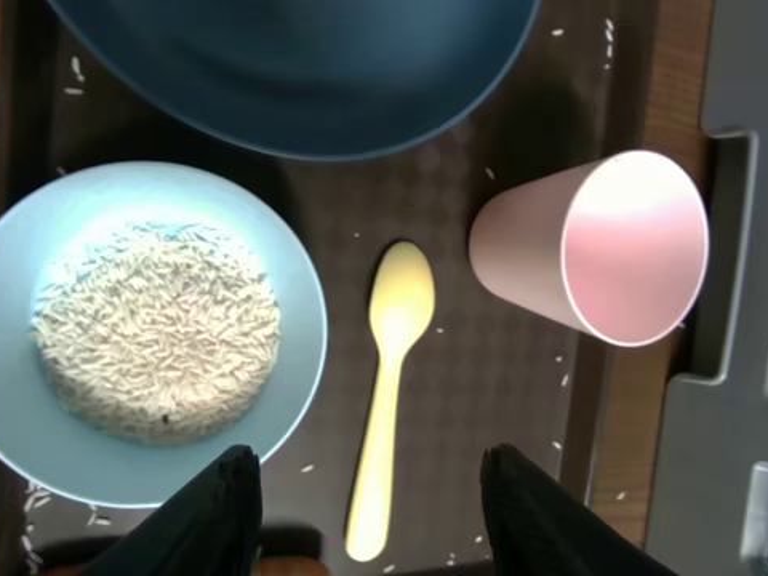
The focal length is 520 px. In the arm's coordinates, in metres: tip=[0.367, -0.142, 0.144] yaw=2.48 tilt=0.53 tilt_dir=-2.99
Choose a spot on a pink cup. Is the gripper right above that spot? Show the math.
Pink cup: pixel (589, 240)
Spot straight below the gripper: (244, 344)
Offset right in the picture ≈ 0.165 m
Offset up in the picture ≈ 0.045 m
Picture right, in the arm's axes = (cos(yaw), sin(yaw)) = (cos(2.48), sin(2.48)) = (-0.789, 0.614)
Picture up, in the arm's axes = (-sin(yaw), cos(yaw)) = (-0.614, -0.789)
Move = offset right × picture right + offset up × picture up = 0.165 × (-0.789, 0.614) + 0.045 × (-0.614, -0.789) = (-0.158, 0.066) m
Target = tip + move = (0.367, -0.142) + (-0.158, 0.066) = (0.209, -0.076) m
Length of the move = √((-0.158)² + 0.066²) = 0.171 m
Lined up (within 0.02 m)? 0.171 ≥ 0.02, so no
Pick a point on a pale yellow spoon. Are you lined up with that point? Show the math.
Pale yellow spoon: pixel (404, 282)
Spot straight below the gripper: (244, 344)
Offset right in the picture ≈ 0.077 m
Offset up in the picture ≈ 0.025 m
Picture right, in the arm's axes = (cos(yaw), sin(yaw)) = (cos(2.48), sin(2.48)) = (-0.789, 0.614)
Picture up, in the arm's axes = (-sin(yaw), cos(yaw)) = (-0.614, -0.789)
Move = offset right × picture right + offset up × picture up = 0.077 × (-0.789, 0.614) + 0.025 × (-0.614, -0.789) = (-0.076, 0.028) m
Target = tip + move = (0.367, -0.142) + (-0.076, 0.028) = (0.291, -0.114) m
Length of the move = √((-0.076)² + 0.028²) = 0.081 m
Lined up (within 0.02 m)? 0.081 ≥ 0.02, so no
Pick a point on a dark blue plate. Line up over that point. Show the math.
Dark blue plate: pixel (311, 79)
Spot straight below the gripper: (244, 344)
Offset right in the picture ≈ 0.032 m
Offset up in the picture ≈ 0.116 m
Picture right, in the arm's axes = (cos(yaw), sin(yaw)) = (cos(2.48), sin(2.48)) = (-0.789, 0.614)
Picture up, in the arm's axes = (-sin(yaw), cos(yaw)) = (-0.614, -0.789)
Move = offset right × picture right + offset up × picture up = 0.032 × (-0.789, 0.614) + 0.116 × (-0.614, -0.789) = (-0.096, -0.072) m
Target = tip + move = (0.367, -0.142) + (-0.096, -0.072) = (0.271, -0.214) m
Length of the move = √((-0.096)² + (-0.072)²) = 0.120 m
Lined up before the move (within 0.02 m)? 0.120 ≥ 0.02, so no
